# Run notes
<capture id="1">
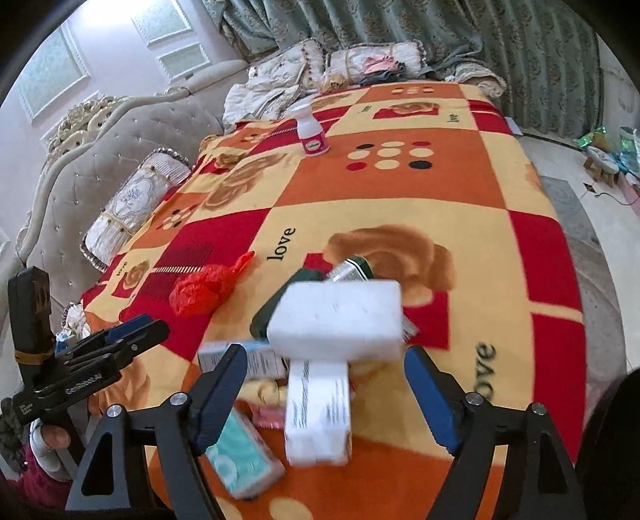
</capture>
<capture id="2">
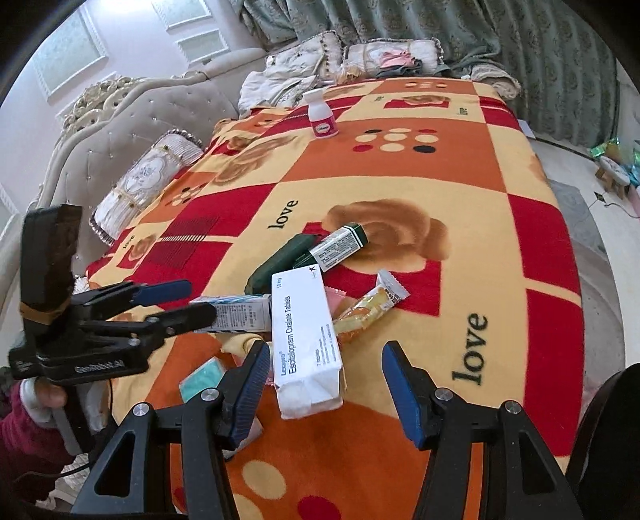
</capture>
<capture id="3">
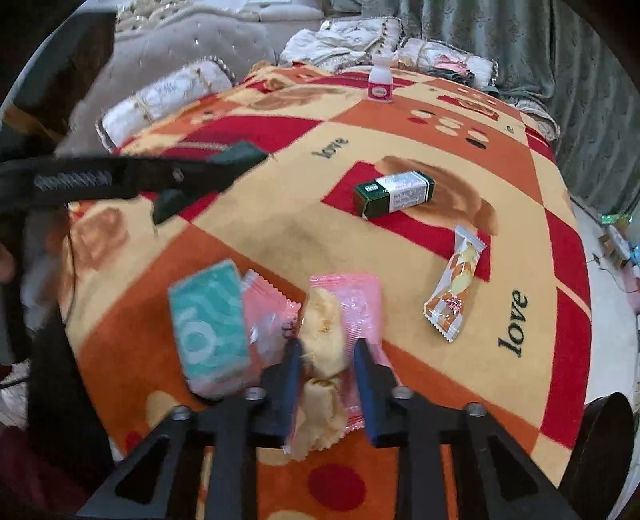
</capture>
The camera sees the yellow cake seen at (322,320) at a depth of 12 centimetres.
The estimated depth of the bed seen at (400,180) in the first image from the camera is 32 centimetres.
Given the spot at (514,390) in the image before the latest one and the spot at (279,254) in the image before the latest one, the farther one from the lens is the spot at (279,254) in the image before the latest one.
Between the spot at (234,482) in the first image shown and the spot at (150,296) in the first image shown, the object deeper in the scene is the spot at (150,296) in the first image shown.
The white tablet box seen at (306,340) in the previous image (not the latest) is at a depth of 15 centimetres.
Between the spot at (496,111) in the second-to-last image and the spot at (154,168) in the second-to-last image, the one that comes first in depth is the spot at (496,111) in the second-to-last image.
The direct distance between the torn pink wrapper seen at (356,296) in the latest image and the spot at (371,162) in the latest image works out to 18 centimetres.
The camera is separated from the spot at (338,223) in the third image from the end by 30 centimetres.
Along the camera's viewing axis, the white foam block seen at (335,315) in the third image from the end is 16 centimetres out.
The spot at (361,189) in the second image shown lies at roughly 30 centimetres from the camera.
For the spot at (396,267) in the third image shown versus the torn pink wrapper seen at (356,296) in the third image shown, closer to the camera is the torn pink wrapper seen at (356,296) in the third image shown.
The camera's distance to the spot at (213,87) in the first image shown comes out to 126 centimetres.
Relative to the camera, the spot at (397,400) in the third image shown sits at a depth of 7 centimetres.
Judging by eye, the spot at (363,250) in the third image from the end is 27 centimetres from the camera.
